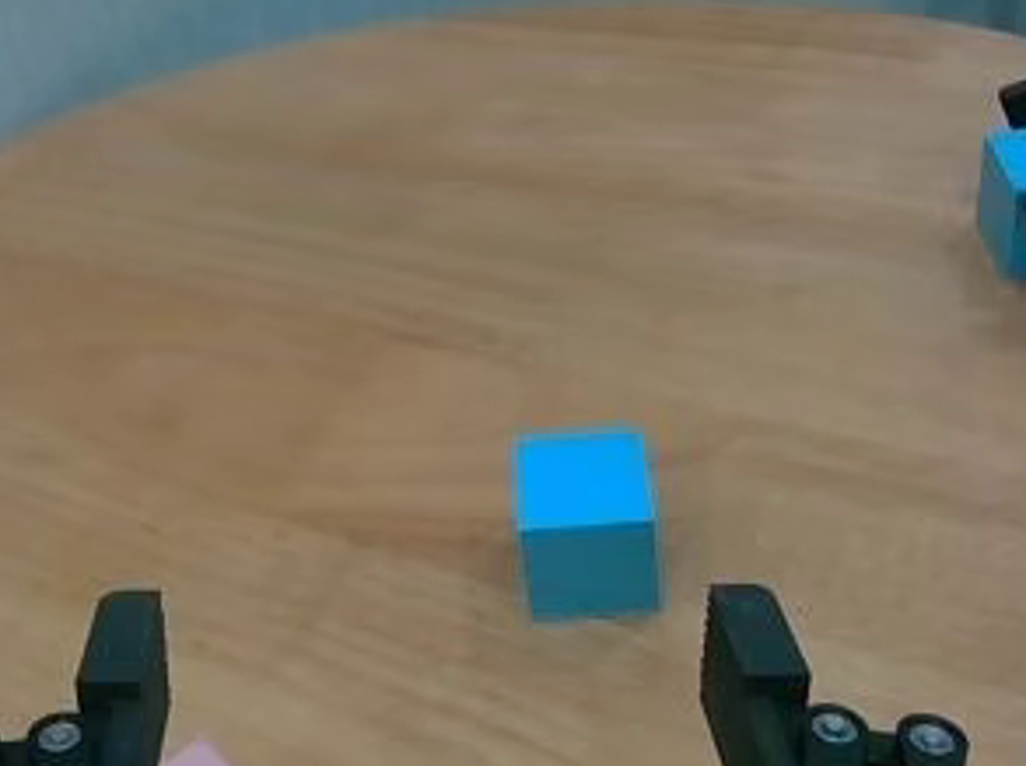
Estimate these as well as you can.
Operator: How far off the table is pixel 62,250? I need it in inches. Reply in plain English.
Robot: Its height is 0.0 inches.
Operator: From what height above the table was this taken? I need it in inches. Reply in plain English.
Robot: The camera is at 10.0 inches.
